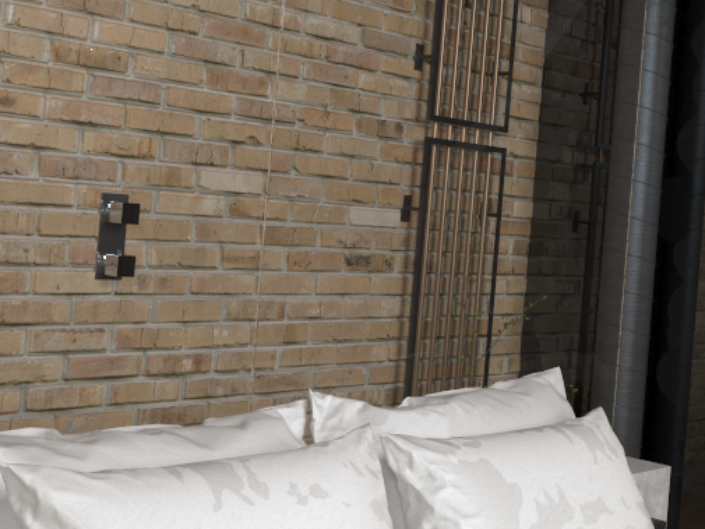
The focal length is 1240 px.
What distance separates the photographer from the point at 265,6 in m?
2.60

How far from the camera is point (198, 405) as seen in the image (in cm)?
258

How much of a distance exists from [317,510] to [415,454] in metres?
0.36

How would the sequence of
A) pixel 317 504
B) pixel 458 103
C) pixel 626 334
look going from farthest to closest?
pixel 626 334
pixel 458 103
pixel 317 504

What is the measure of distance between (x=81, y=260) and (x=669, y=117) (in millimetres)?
2826

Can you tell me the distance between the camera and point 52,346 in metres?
2.33

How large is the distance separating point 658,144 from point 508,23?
4.68 ft

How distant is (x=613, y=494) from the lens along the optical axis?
263 centimetres

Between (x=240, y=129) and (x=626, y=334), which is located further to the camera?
(x=626, y=334)

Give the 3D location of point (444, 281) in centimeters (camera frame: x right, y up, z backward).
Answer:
(23, -4, -308)

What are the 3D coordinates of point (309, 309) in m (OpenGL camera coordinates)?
(-0.09, -0.10, -2.77)

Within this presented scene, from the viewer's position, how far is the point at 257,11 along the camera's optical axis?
2.58 meters

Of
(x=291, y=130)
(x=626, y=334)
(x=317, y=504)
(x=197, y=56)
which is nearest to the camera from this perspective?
(x=317, y=504)

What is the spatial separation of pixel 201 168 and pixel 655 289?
2534mm

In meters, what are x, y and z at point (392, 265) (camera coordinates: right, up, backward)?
(0.10, 0.00, -2.94)

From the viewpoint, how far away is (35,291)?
230cm

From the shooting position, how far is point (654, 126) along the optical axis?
4.37 metres

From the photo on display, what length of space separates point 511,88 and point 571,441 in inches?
39.6

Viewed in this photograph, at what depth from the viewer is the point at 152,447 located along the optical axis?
6.99 feet

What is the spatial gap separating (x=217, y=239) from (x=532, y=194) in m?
1.06

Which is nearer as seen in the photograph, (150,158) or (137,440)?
(137,440)

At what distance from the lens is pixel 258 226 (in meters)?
2.64

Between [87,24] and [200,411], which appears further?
[200,411]
